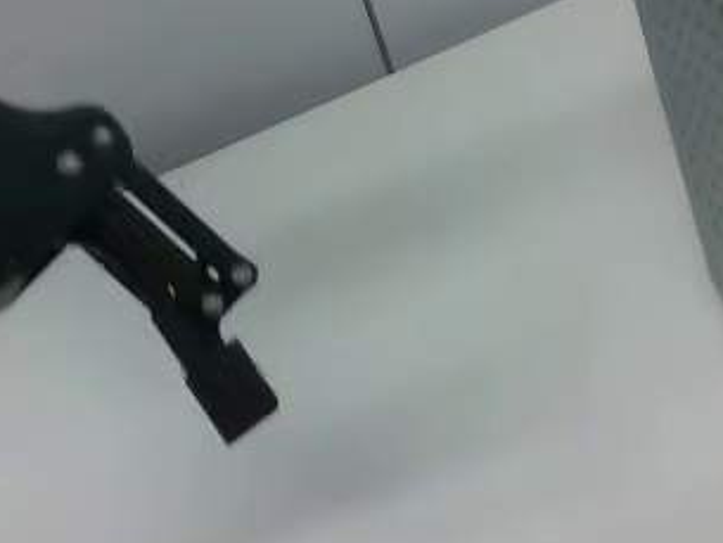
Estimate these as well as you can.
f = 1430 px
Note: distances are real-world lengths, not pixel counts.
1. How far is point x=276, y=145 to point x=399, y=418?
about 25.9 centimetres
2. What's the camera depth reading for point x=29, y=136?
about 33.2 centimetres
3. What's the length of the vector from point x=29, y=136 to point x=3, y=22?
about 43.8 centimetres
4. Report the depth value at point x=3, y=22.
about 74.4 centimetres
5. Estimate the real-world distance between point x=231, y=96 and point x=434, y=470.
about 36.6 centimetres
6. Can you tell me which is farther away, point x=231, y=96 or point x=399, y=418?
point x=231, y=96
7. Along the viewing direction, how far away is point x=434, y=470?
about 47.7 centimetres
8. How much distance separates the camera from point x=276, y=145?
about 73.1 centimetres
